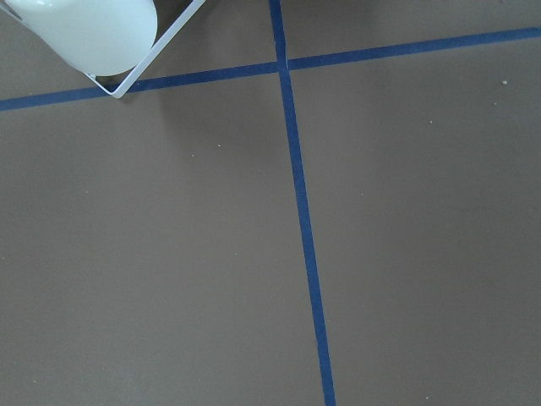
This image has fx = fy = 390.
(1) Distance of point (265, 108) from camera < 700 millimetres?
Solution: yes
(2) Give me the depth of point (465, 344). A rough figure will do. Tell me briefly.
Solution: Looks like 357 millimetres.
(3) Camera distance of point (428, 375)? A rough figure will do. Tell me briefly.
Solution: Its depth is about 357 millimetres.
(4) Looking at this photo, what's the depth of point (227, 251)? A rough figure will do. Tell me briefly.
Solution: 356 millimetres.
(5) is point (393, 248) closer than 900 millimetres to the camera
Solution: yes
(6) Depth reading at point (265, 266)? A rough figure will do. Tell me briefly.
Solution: 356 millimetres from the camera.
